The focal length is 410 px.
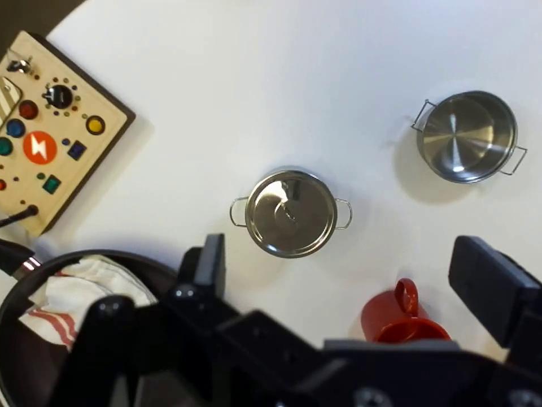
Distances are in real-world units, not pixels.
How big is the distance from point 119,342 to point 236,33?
44.3 centimetres

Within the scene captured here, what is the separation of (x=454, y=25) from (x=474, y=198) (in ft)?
0.655

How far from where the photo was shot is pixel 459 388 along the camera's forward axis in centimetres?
8.7

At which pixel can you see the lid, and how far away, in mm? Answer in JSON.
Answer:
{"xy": [291, 218], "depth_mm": 448}

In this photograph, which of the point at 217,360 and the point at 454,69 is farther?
the point at 454,69

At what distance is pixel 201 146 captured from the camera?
504 millimetres

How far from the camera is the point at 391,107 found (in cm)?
48.5

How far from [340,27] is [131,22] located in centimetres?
24.0

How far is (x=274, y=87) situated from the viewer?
0.485 m

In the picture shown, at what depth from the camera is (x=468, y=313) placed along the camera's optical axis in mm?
542

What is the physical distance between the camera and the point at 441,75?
0.475 meters

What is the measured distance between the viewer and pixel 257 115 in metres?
0.492

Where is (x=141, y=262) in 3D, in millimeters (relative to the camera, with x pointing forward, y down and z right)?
(536, 76, -169)

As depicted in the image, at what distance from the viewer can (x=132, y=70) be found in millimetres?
488

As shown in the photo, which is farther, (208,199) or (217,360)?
(208,199)

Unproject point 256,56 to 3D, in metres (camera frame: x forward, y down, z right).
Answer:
(0.478, -0.169, -0.017)

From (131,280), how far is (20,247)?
0.140 meters

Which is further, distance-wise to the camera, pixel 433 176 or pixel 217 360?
pixel 433 176
